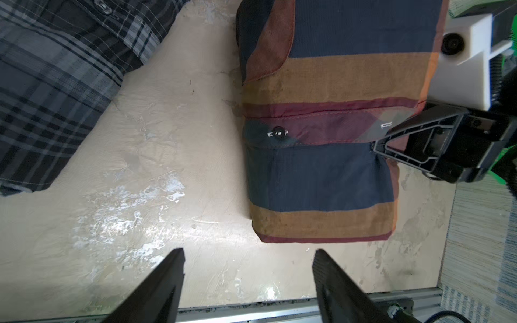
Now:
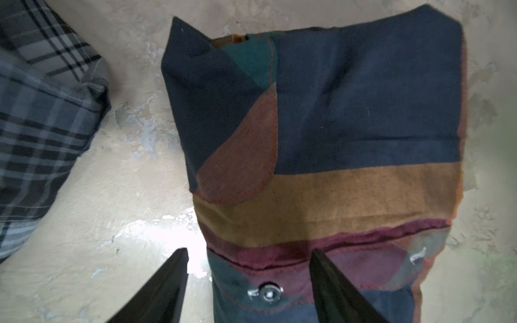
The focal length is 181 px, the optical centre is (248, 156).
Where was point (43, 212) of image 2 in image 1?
[162, 38]
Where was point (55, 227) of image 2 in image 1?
[154, 67]
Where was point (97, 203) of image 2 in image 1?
[180, 54]
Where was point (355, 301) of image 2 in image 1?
on the gripper
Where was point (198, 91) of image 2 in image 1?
out of view
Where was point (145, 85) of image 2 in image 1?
out of view
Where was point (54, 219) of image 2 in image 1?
[154, 61]
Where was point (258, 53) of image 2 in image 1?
out of view
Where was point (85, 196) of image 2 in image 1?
[173, 48]
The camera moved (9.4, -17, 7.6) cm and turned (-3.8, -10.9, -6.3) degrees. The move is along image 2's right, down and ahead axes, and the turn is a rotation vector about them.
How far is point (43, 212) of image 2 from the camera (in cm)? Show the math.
In image 1: (162, 38)
Lens distortion: small, but non-square pixels can throw off triangulation
Depth: about 11.7 cm
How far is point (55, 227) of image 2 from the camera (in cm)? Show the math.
In image 1: (154, 67)
Lens distortion: small, but non-square pixels can throw off triangulation
Depth: about 13.9 cm
